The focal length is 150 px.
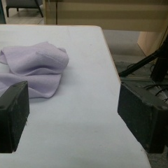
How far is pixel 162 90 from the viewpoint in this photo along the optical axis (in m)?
1.321

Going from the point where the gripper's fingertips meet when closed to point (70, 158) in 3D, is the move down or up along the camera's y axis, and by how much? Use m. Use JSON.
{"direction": "down", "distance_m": 0.057}

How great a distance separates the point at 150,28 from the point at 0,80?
5.502ft

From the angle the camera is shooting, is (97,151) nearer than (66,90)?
Yes

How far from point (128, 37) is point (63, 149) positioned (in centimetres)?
241.9

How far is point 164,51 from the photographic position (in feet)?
4.138

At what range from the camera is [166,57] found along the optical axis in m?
1.289

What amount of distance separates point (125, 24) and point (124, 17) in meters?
0.069

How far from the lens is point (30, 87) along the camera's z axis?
0.594 feet

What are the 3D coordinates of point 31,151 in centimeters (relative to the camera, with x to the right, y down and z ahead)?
(-4.7, 6.0, 12.9)

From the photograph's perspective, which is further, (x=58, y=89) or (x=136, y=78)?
(x=136, y=78)

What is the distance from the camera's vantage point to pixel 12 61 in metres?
0.184

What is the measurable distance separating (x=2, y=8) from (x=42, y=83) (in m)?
2.156

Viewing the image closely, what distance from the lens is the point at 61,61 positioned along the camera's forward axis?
19.6cm

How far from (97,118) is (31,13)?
3.828 metres

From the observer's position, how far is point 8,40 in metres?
0.333

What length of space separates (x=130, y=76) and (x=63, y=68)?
1.385 meters

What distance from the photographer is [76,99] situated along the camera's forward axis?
0.189 meters

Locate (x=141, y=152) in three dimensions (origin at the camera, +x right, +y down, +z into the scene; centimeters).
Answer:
(4.9, 5.9, 13.9)

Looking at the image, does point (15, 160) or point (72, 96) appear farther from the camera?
point (72, 96)

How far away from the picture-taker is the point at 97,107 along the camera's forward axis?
18.0cm

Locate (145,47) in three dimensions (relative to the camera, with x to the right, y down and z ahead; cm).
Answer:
(71.5, -42.3, 190.1)

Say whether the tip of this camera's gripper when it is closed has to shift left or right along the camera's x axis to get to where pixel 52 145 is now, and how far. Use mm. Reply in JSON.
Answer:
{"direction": "left", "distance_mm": 21}

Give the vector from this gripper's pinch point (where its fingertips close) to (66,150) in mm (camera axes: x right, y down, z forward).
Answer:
(-8, 52, 22)

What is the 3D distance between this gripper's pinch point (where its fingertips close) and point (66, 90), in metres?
0.090

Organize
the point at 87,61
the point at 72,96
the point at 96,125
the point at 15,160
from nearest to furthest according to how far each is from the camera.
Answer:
1. the point at 15,160
2. the point at 96,125
3. the point at 72,96
4. the point at 87,61

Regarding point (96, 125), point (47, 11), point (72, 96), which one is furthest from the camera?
point (47, 11)
